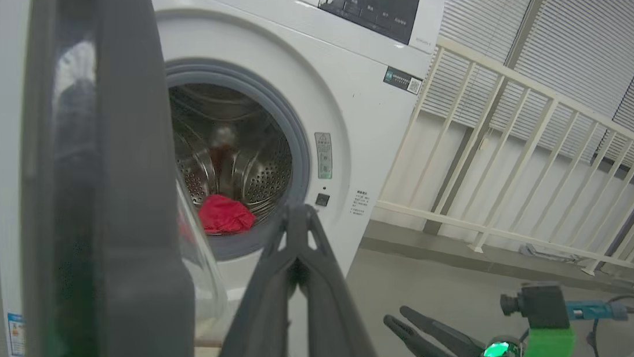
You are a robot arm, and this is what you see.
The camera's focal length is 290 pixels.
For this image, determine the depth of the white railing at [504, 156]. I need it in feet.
5.3 feet from the camera.
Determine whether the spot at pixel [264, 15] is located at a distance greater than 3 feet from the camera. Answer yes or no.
No
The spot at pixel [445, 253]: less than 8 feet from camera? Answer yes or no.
Yes
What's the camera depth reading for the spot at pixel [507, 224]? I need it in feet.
Roughly 5.8 feet from the viewpoint.
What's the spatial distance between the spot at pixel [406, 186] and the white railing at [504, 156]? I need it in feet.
It's about 1.9 feet.
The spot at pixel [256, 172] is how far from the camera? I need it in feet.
Roughly 2.7 feet from the viewpoint.
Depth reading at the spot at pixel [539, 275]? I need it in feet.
Close to 5.6 feet.
